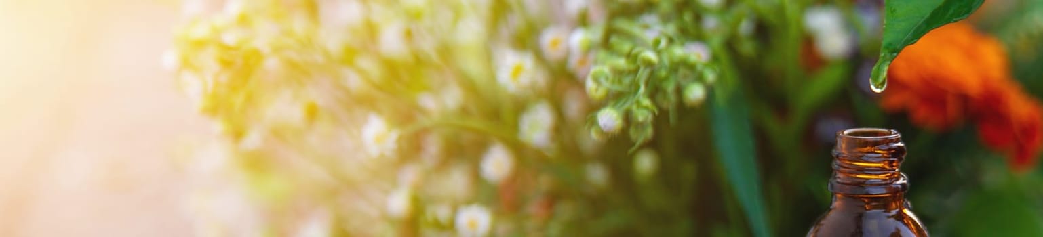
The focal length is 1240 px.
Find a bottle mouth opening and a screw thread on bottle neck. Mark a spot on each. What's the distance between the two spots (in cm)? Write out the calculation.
Bottle mouth opening: pixel (869, 134), depth ≈ 29.9 cm
Screw thread on bottle neck: pixel (868, 162), depth ≈ 29.1 cm
Gap in the image plane ≈ 0.7 cm
Depth gap = 29.9 - 29.1 = 0.8 cm
Straight-line distance = √(gap in the image plane² + depth gap²) = √(0.7² + 0.8²) = 1.1 cm
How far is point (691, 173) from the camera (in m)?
0.40
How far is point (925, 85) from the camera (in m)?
0.36
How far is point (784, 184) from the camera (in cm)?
40.0
